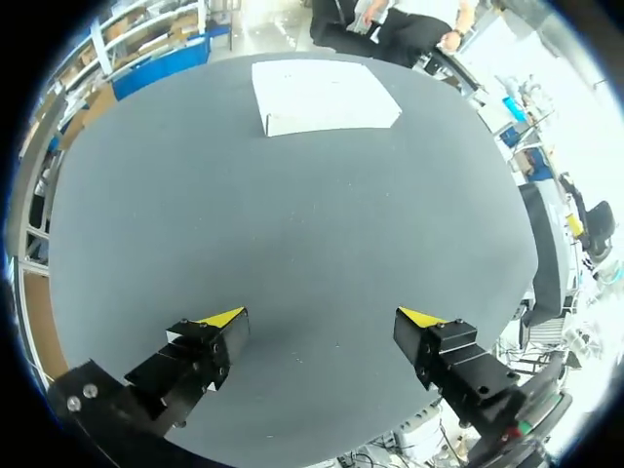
**Question:** What distance separates pixel (x=399, y=384) from the box at (x=322, y=95)?
A) 592 mm B) 396 mm C) 1326 mm D) 886 mm
**Answer:** B)

**Question:** How far off is the box at (x=322, y=95) from whoever took this picture?
A) 436 mm B) 229 mm
**Answer:** B)

**Question:** which is nearer, pixel (x=234, y=403) or pixel (x=470, y=162)
A) pixel (x=470, y=162) B) pixel (x=234, y=403)
**Answer:** B)

**Question:** What's the as-the-crow-flies distance from pixel (x=470, y=162) to pixel (x=234, y=403)?
A) 266 mm B) 579 mm
**Answer:** B)

**Question:** Please compute the straight-line distance between pixel (x=236, y=389) and pixel (x=365, y=387).
A) 73 mm B) 145 mm
**Answer:** B)

